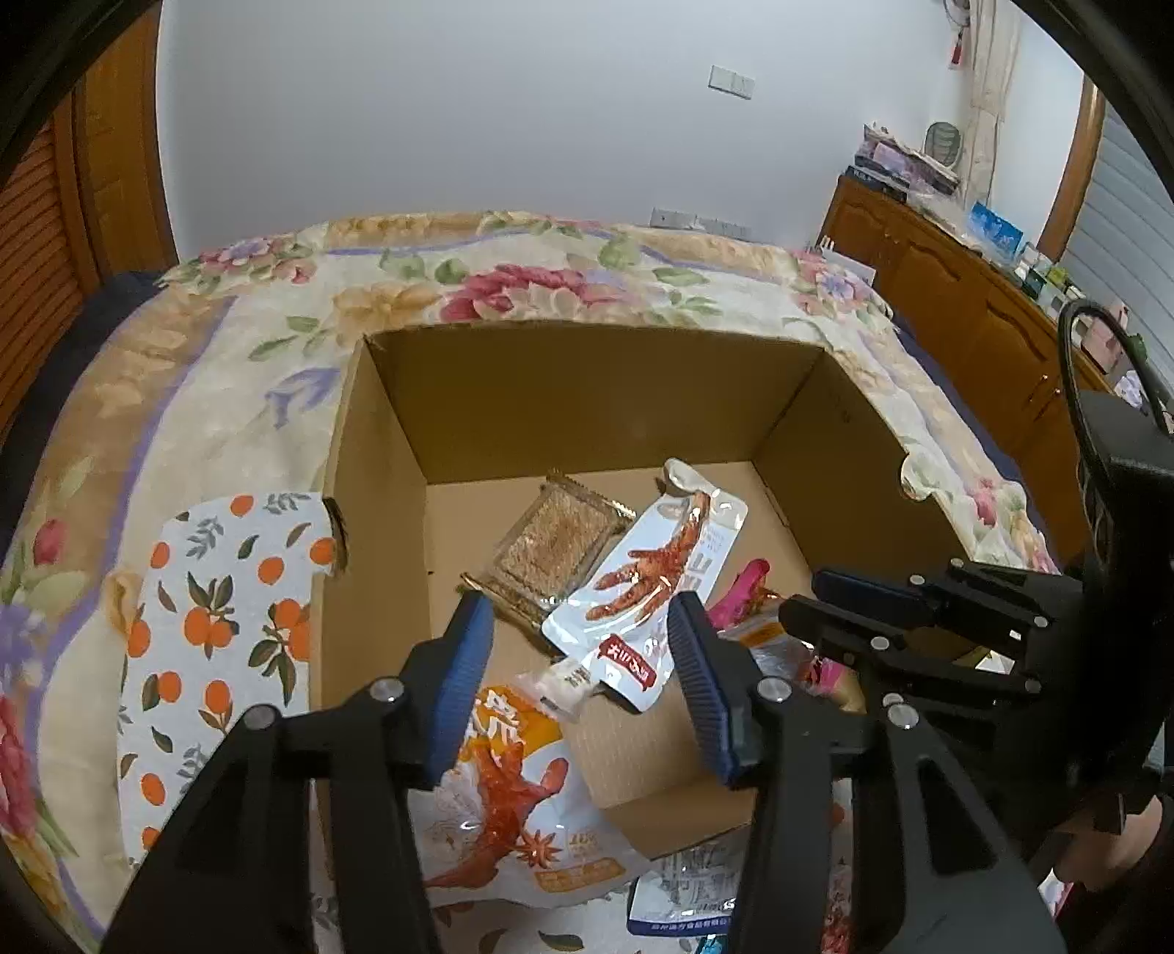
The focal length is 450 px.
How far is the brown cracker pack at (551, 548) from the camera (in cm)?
27.8
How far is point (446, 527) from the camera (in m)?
0.29
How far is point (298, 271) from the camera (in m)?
0.51
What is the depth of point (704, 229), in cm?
151.6
